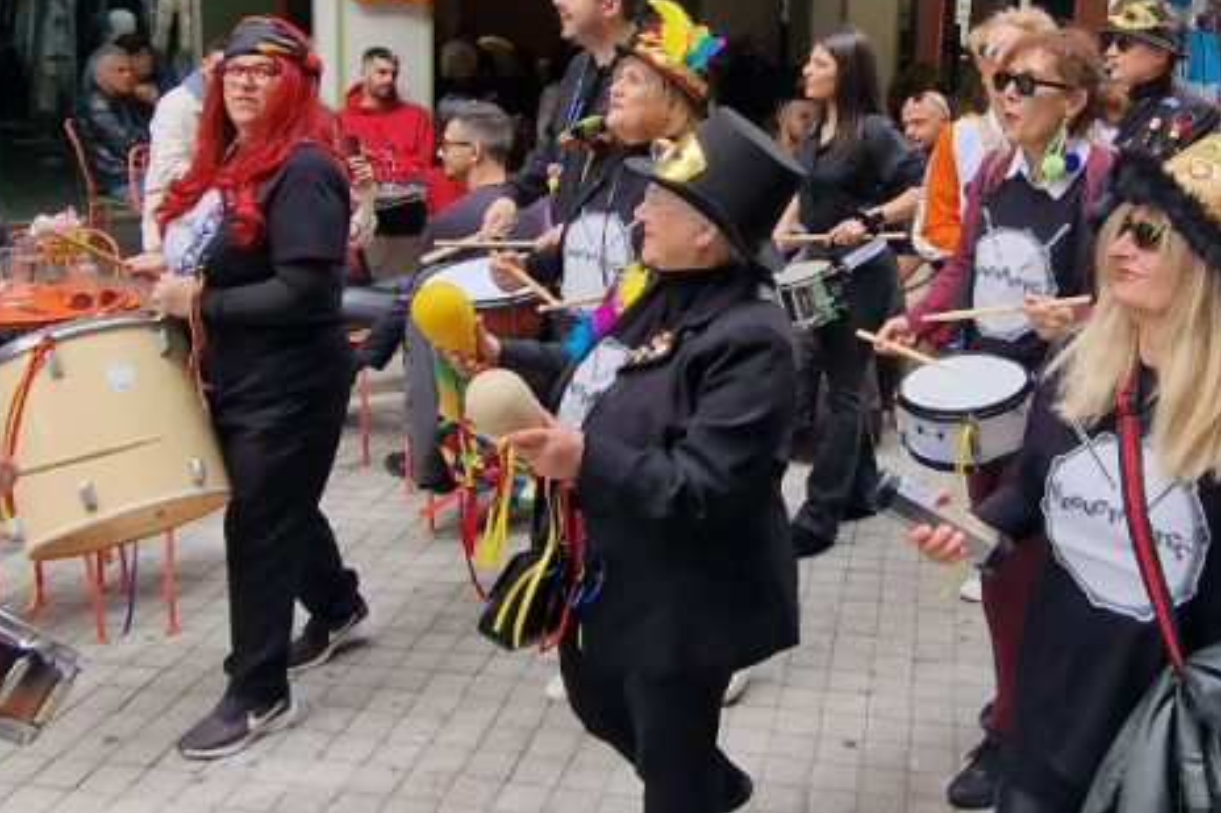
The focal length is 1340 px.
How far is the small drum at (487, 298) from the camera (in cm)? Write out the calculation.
Endpoints: (448, 261), (542, 335)
Physical span ~ 38.5 cm
Span in the image = sqrt((542 - 448)**2 + (335 - 261)**2) = 120 px
Distance = focal length * physical span / span in the image = 1340 * 38.5 / 120 = 429.9 cm
